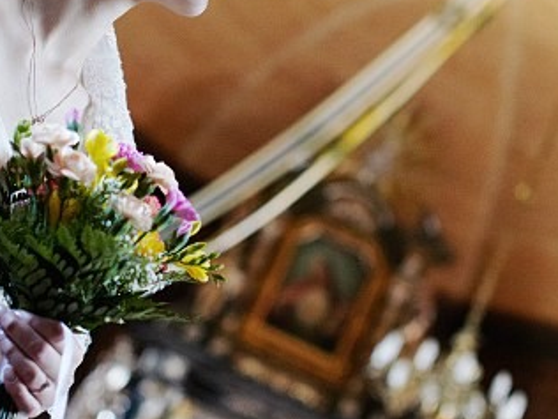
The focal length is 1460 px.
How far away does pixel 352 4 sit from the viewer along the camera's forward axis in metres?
12.3

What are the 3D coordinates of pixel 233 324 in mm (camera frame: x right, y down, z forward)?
(-401, 1019, 13087)

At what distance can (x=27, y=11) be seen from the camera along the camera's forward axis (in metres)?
2.06

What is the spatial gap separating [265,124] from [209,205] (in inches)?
125

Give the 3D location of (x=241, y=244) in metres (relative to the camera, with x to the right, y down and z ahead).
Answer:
(-0.35, 0.32, 13.33)

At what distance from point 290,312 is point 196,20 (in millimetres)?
2847

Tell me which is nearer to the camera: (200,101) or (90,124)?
(90,124)

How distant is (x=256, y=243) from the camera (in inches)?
524

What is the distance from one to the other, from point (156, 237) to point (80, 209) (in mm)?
120

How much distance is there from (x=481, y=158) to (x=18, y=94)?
38.7 ft

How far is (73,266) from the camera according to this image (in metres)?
1.77

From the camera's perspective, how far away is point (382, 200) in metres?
13.6

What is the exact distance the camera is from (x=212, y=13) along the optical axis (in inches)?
487

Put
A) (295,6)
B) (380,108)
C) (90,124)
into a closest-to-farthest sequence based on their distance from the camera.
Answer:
1. (90,124)
2. (380,108)
3. (295,6)

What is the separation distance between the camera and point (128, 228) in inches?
71.8

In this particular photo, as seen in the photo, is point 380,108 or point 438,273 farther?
point 438,273

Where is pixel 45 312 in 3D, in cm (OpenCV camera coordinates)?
(-28, 12, 179)

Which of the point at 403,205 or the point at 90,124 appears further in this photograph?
the point at 403,205

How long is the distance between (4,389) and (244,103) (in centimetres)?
1149

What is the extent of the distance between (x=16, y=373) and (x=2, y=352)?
1.3 inches

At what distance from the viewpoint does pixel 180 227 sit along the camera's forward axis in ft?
6.48

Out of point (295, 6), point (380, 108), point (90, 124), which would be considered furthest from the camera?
point (295, 6)

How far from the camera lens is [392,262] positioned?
13509 millimetres
